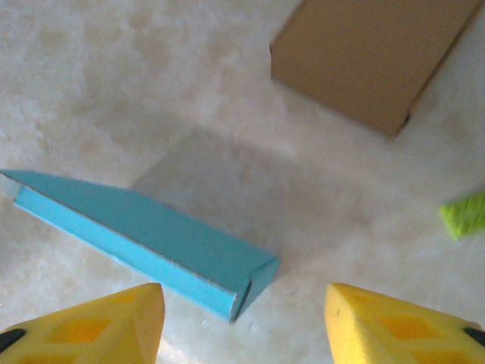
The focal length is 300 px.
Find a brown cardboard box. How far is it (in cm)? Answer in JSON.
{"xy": [364, 61], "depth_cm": 27.5}
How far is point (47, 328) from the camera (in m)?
0.064
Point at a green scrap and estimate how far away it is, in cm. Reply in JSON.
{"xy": [464, 214], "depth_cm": 26.8}
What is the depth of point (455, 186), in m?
0.283
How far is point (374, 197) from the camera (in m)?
0.297
